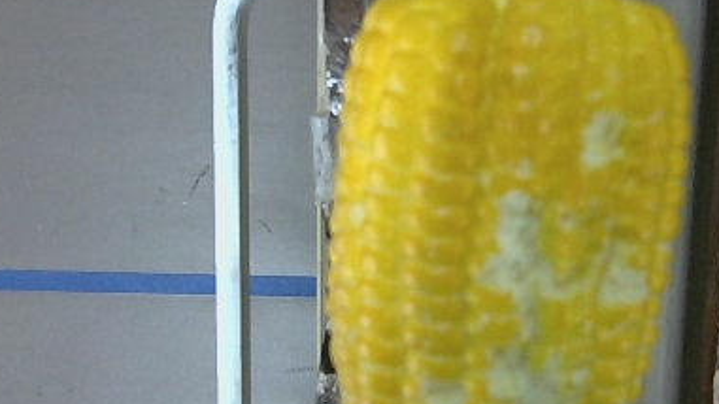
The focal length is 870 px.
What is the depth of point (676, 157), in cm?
11.9
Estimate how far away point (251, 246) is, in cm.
41.1
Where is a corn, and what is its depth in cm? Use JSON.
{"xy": [514, 161], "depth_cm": 11.2}
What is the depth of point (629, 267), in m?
0.120
